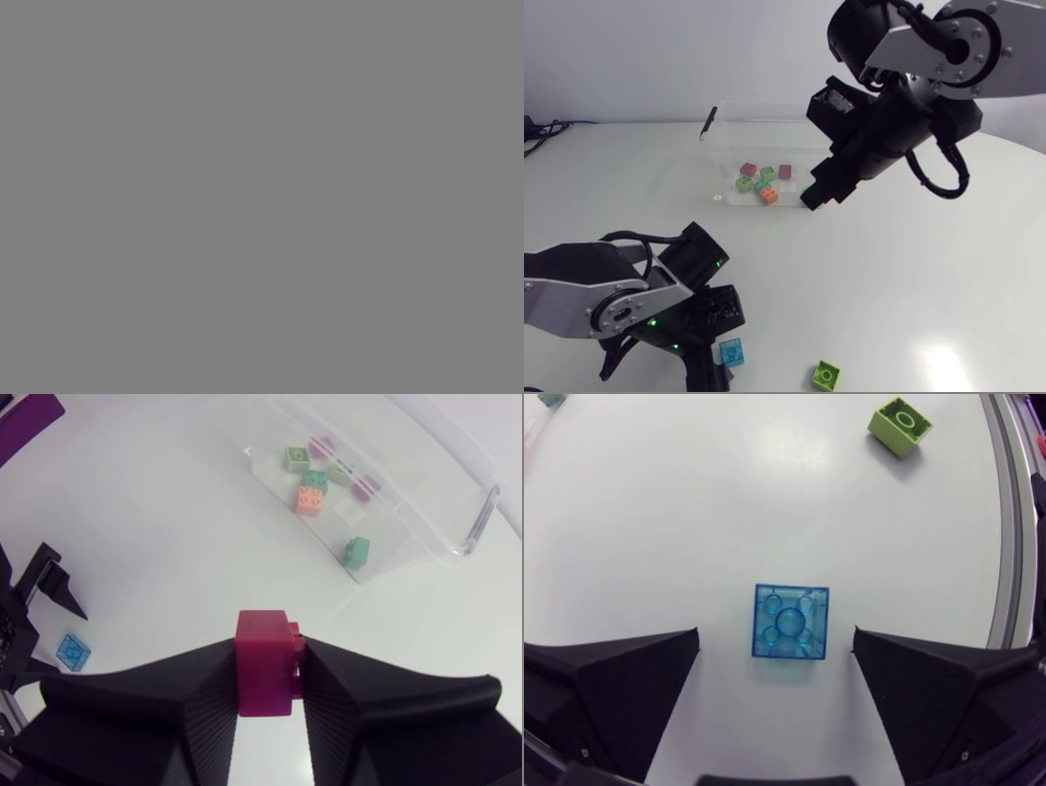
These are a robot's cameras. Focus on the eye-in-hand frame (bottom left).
What is the depth value of the spot at (443, 524) in centimetres?
31.8 centimeters

how far away is the spot at (482, 513) from the camera in this shot
(in centimetres)
20.7 centimeters

Tell me which of the spot at (495, 437) and the spot at (329, 468) is more distant from the lens.
the spot at (495, 437)

